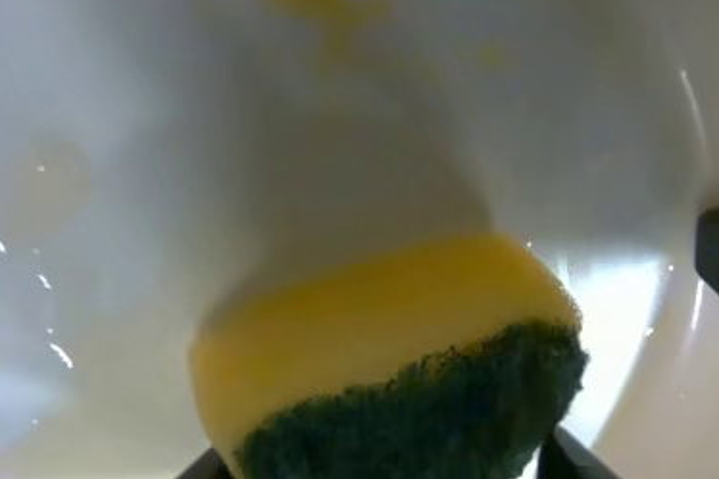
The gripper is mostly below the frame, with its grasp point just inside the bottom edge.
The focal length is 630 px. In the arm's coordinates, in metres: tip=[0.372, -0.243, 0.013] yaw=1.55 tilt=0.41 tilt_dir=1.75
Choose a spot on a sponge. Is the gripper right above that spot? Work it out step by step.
Sponge: pixel (398, 406)
Spot straight below the gripper: (394, 462)
Gap right in the picture ≈ -0.005 m
Gap up in the picture ≈ 0.022 m
Picture right, in the arm's axes = (cos(yaw), sin(yaw)) = (cos(1.55), sin(1.55)) = (0.021, 1.000)
Picture up, in the arm's axes = (-sin(yaw), cos(yaw)) = (-1.000, 0.021)
Move = gap right · picture right + gap up · picture up = -0.005 · (0.021, 1.000) + 0.022 · (-1.000, 0.021) = (-0.022, -0.005) m
New position = tip + move = (0.372, -0.243) + (-0.022, -0.005) = (0.350, -0.248) m
Length of the move = √((-0.022)² + (-0.005)²) = 0.023 m
Lined up (within 0.02 m)? 0.023 ≥ 0.02, so no
